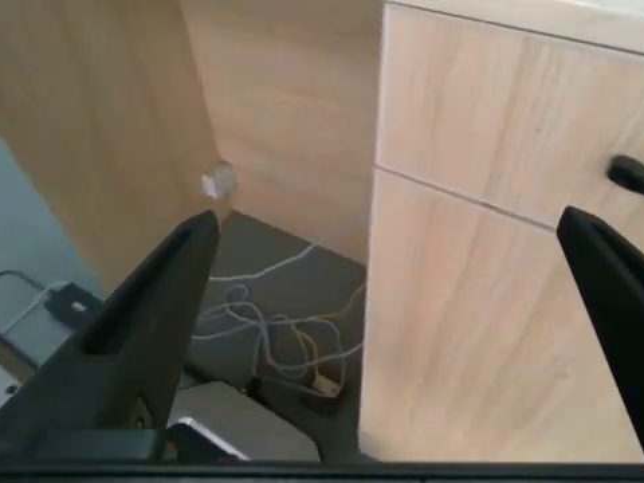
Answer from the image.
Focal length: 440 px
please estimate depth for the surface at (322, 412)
The surface at (322, 412) sits about 103.6 centimeters away.
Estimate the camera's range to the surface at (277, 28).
Roughly 88.8 centimeters from the viewpoint.
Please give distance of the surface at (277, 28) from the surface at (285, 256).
Estimated: 62.3 centimeters.
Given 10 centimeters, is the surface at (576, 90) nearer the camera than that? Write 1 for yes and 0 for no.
0
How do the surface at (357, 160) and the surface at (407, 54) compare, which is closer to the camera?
The nearer one is the surface at (407, 54).
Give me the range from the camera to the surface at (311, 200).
Roughly 121.4 centimeters.
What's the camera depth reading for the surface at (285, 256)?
129.9 centimeters.
